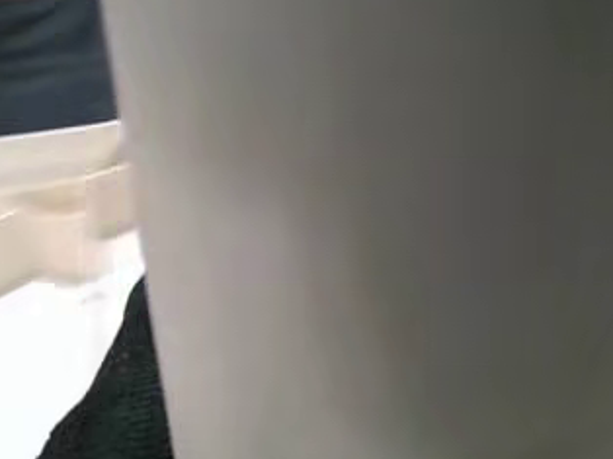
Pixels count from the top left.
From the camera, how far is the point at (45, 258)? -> 0.318 m
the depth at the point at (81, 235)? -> 0.322 m
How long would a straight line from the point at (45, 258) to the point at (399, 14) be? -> 0.296 m
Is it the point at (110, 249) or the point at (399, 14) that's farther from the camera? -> The point at (110, 249)
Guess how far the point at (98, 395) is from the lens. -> 0.074 m
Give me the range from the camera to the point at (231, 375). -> 0.059 m
